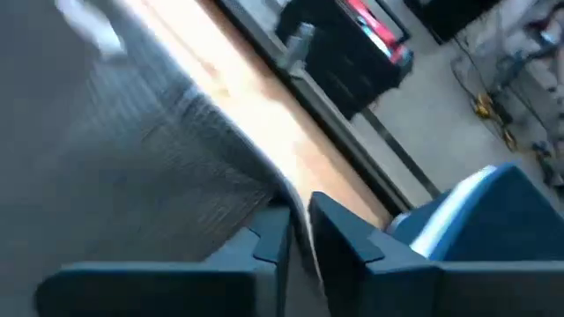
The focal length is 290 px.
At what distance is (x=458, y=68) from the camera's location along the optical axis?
88.35 inches

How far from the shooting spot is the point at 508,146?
7.127ft

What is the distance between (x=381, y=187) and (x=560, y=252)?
0.561 feet

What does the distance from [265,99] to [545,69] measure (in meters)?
3.13

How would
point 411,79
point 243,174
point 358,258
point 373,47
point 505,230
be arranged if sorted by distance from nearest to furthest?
point 358,258 → point 243,174 → point 505,230 → point 373,47 → point 411,79

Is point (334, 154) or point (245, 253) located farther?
point (334, 154)

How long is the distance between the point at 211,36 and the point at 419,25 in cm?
243.4

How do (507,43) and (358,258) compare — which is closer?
(358,258)

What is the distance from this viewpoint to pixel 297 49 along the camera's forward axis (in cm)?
31.8

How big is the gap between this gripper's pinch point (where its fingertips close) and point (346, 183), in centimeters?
22.2

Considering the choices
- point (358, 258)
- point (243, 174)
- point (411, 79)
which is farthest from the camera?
point (411, 79)

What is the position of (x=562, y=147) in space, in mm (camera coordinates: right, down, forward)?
(2309, -98, 2322)

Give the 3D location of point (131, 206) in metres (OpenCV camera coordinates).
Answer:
(-0.067, 0.021, 0.128)

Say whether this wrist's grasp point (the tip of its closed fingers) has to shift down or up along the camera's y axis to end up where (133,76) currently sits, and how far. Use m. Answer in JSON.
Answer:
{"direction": "up", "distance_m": 0.058}

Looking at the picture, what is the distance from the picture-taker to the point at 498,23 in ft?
8.04

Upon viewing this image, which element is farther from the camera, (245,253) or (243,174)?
(243,174)

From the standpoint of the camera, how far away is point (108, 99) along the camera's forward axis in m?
0.13

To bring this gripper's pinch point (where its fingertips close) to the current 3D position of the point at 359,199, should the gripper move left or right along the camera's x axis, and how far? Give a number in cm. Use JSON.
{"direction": "right", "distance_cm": 7.8}

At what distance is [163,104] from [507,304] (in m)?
0.13

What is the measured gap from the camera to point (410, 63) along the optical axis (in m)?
1.12

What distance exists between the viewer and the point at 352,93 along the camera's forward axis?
122.1 centimetres

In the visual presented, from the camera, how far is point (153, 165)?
127 mm

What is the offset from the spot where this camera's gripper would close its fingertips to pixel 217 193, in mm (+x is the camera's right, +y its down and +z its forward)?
(-37, -4, 10)

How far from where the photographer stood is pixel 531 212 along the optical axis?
253 mm

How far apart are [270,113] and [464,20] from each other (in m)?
2.43

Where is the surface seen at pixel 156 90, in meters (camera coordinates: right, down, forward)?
(-0.057, -0.032, 0.131)

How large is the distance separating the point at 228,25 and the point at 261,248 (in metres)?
0.32
